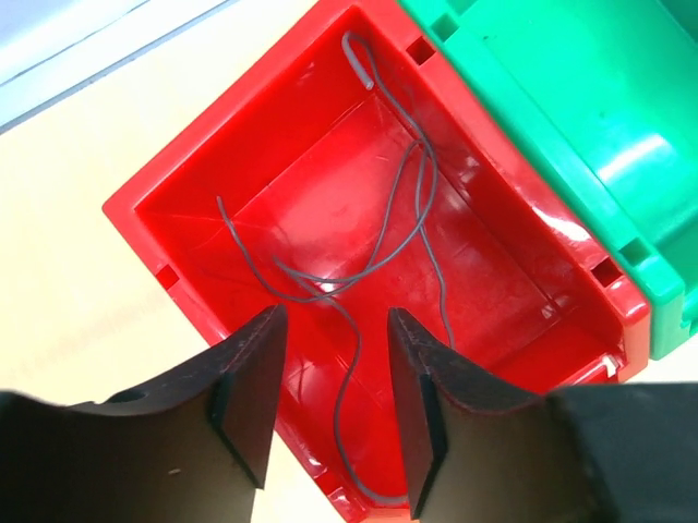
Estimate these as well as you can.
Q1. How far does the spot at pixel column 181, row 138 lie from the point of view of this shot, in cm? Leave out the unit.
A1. 14.2

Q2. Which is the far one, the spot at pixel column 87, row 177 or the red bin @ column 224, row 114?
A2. spot at pixel column 87, row 177

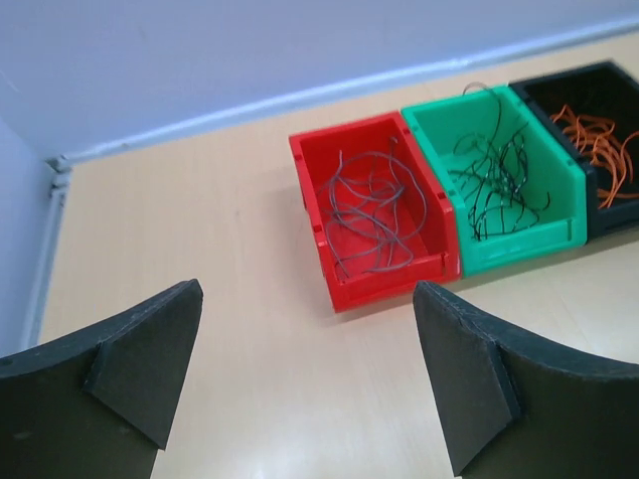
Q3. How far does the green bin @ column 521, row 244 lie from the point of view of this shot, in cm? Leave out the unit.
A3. 35.3

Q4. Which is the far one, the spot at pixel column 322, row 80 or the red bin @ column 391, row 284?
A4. spot at pixel column 322, row 80

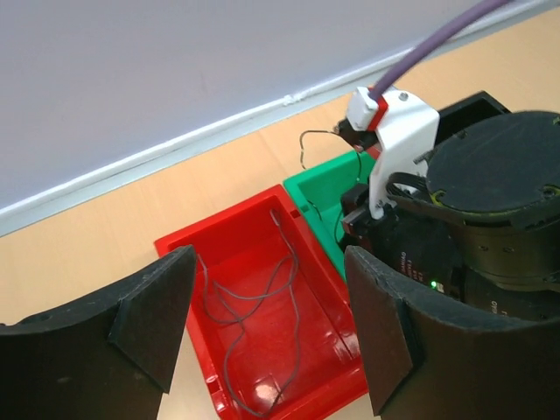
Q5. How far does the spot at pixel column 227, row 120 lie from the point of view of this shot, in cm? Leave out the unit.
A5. 46.3

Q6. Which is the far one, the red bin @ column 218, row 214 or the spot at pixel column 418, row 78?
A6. spot at pixel column 418, row 78

